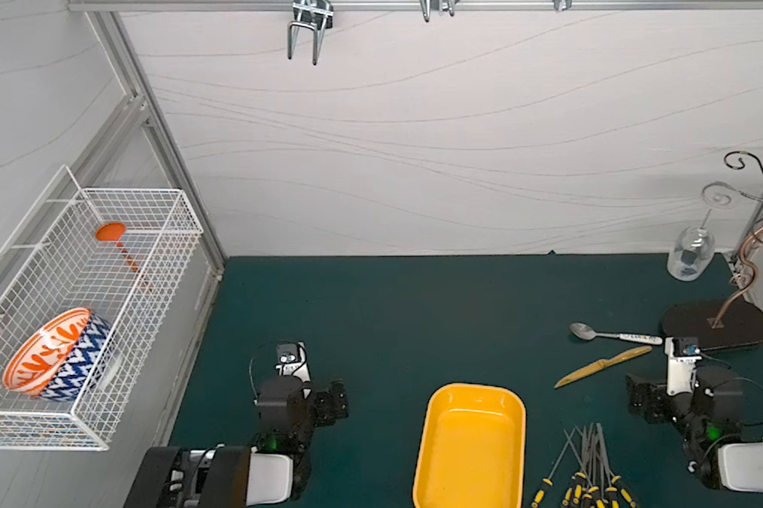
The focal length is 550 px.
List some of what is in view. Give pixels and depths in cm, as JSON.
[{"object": "spoon with white cartoon handle", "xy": [576, 329], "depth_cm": 109.5}]
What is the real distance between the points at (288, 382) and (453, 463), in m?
0.314
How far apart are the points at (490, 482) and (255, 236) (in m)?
0.740
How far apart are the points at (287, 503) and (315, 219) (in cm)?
68.1
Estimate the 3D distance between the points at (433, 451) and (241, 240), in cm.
65.6
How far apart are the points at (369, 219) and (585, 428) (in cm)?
62.7
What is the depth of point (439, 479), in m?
0.915
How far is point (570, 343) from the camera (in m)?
1.107
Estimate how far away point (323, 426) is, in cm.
88.2
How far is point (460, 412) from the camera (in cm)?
97.8
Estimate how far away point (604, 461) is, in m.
0.922
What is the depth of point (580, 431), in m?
0.963
